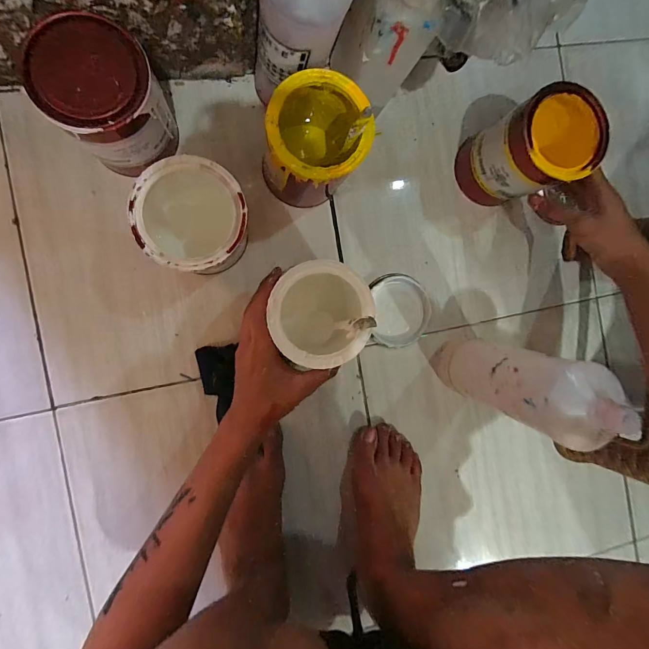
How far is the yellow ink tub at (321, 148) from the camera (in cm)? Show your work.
Edge pixels: (318, 68), (318, 206)
True size: about 16.4 cm
Apparent size = 206 - 68 = 138 px
Focal length: about 360 px
Distance = focal length * true size / apparent size = 360 * 16.4 / 138 = 42.8 cm
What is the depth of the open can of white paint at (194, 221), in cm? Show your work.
Edge pixels: (127, 214), (248, 214)
True size: about 14.0 cm
Apparent size = 248 - 127 = 121 px
Distance = focal length * true size / apparent size = 360 * 14.0 / 121 = 41.7 cm
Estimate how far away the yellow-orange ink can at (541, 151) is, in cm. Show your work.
Edge pixels: (467, 199), (603, 107)
True size: about 21.2 cm
Apparent size = sqrt((603 - 467)^2 + (199 - 107)^2) = 164 px
Distance = focal length * true size / apparent size = 360 * 21.2 / 164 = 46.5 cm
